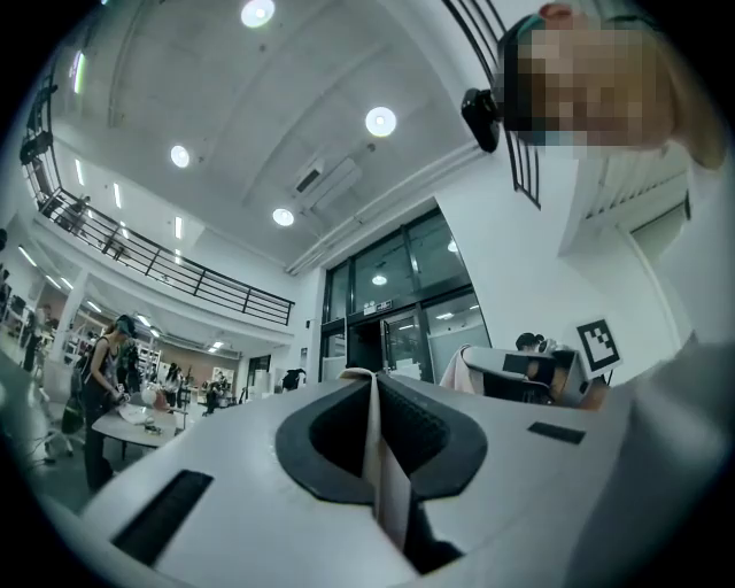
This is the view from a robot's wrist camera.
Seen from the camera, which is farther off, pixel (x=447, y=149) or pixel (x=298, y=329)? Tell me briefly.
Given pixel (x=447, y=149) and pixel (x=298, y=329), the farther one from the lens is pixel (x=298, y=329).
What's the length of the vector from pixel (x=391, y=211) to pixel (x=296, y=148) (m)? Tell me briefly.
A straight line from pixel (x=391, y=211) to pixel (x=296, y=148) would be 2.71 meters long.
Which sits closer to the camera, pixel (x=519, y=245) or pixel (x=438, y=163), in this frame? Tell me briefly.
In the depth comparison of pixel (x=519, y=245) and pixel (x=438, y=163), the closer one is pixel (x=519, y=245).
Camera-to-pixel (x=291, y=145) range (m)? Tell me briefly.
Pixel (x=291, y=145) sits 3.10 meters from the camera.
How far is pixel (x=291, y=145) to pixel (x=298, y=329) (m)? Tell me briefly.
Pixel (x=298, y=329) lies at a distance from pixel (x=291, y=145) of about 4.63 meters.
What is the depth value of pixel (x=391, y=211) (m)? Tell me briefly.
In this image, the depth of pixel (x=391, y=211) is roughly 3.78 meters.
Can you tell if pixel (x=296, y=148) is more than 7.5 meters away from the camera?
No
